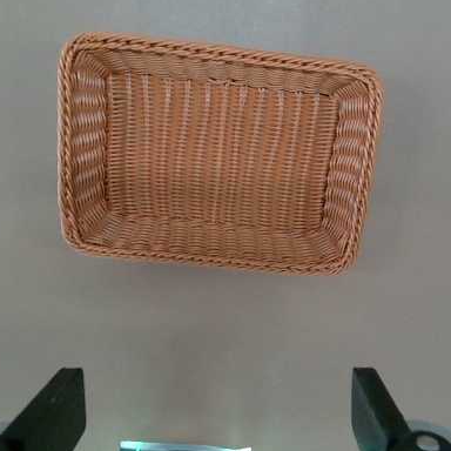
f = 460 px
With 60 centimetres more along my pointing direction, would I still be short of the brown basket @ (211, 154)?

Nope

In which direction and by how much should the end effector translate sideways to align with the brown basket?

Left: 3.4 centimetres

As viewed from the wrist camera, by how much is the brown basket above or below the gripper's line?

Up: 9.0 centimetres

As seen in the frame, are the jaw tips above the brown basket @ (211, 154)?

Nope

